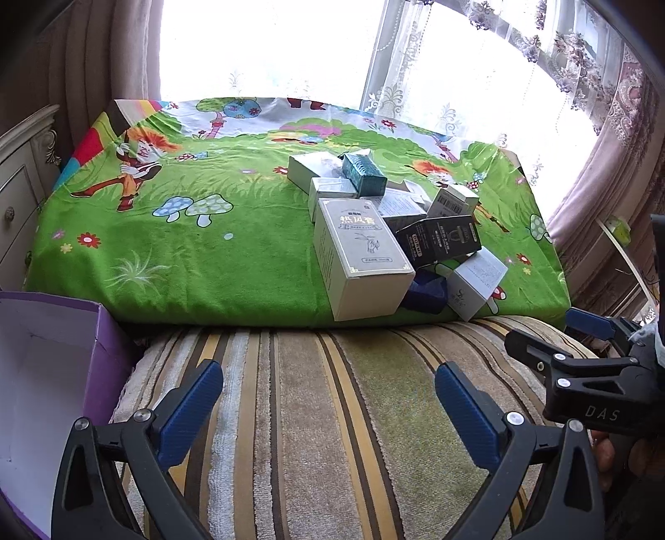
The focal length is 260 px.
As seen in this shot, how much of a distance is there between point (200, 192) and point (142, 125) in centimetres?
28.7

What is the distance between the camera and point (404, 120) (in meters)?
0.619

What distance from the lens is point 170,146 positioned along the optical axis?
385mm

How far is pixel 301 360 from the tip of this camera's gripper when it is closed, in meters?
0.042

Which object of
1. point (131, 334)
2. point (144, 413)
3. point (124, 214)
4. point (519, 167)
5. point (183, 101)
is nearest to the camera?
point (144, 413)

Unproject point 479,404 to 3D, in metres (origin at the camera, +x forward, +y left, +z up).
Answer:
(0.072, -0.053, -0.041)

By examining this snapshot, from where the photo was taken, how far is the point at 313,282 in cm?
21.7

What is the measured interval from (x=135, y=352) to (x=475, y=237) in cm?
35.7

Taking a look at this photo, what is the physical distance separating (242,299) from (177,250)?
0.300 ft

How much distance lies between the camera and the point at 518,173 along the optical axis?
391mm

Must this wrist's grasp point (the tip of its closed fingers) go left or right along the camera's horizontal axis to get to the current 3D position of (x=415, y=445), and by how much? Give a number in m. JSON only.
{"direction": "right", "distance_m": 0.046}

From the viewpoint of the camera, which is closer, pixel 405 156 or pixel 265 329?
pixel 265 329

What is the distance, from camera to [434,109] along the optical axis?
589 mm

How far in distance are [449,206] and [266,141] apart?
37.9 cm

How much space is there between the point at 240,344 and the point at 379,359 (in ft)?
0.325

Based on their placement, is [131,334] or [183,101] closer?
[131,334]

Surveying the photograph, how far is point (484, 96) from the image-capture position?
0.533 m

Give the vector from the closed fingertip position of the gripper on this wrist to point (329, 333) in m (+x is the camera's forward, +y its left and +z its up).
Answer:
(0.069, -0.002, -0.002)

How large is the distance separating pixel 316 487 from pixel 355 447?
0.029 metres

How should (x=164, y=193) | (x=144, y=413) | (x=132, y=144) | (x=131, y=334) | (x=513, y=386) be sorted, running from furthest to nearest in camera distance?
(x=132, y=144), (x=164, y=193), (x=131, y=334), (x=513, y=386), (x=144, y=413)

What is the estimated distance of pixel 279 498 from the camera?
8.5cm

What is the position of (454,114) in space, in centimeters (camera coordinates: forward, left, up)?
(58.4, -39.1, 53.1)

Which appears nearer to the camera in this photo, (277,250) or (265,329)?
(265,329)

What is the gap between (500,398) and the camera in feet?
0.425

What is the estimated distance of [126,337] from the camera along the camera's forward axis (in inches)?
7.20

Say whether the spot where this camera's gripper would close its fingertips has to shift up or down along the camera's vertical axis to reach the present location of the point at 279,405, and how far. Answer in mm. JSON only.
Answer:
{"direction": "down", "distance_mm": 31}

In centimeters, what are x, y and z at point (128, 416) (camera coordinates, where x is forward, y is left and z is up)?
(10.5, 12.1, -7.9)
